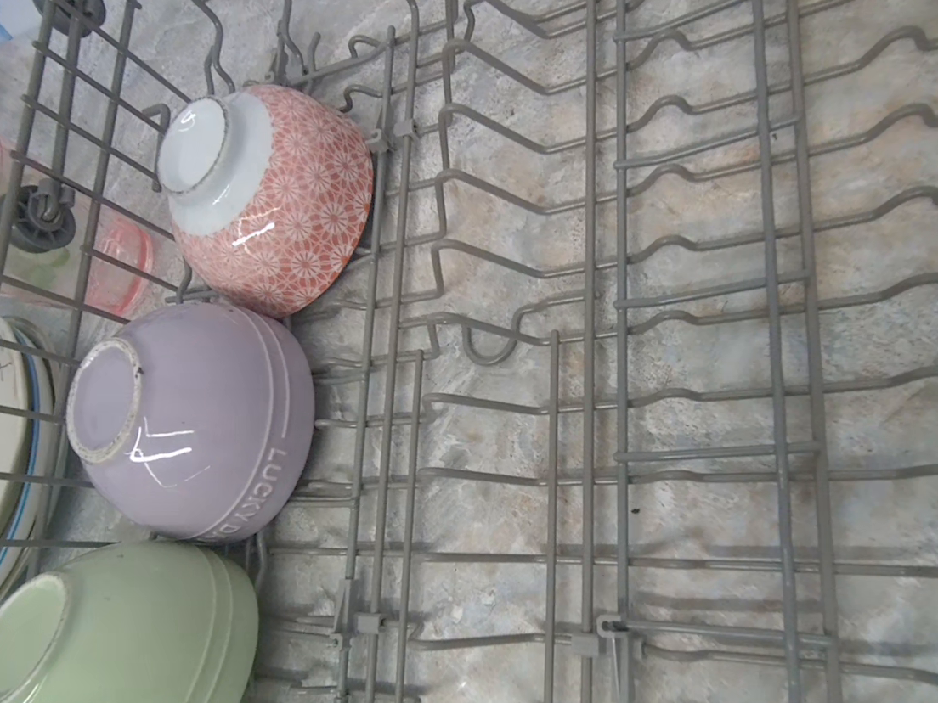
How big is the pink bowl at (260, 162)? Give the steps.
True size ≈ 10.0 cm
Opposite edges: (207, 283), (313, 98)
Size in the image = √((313 - 207)² + (283 - 98)²) = 213 px
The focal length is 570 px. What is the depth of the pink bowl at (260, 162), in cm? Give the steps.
Depth = focal length × true size / size in the image = 570 × 10.0 / 213 = 26.8 cm
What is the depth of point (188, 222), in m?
0.274
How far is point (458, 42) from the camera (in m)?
0.294
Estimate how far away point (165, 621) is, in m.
0.233
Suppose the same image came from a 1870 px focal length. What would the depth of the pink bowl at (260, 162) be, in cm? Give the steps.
Depth = focal length × true size / size in the image = 1870 × 10.0 / 213 = 87.8 cm
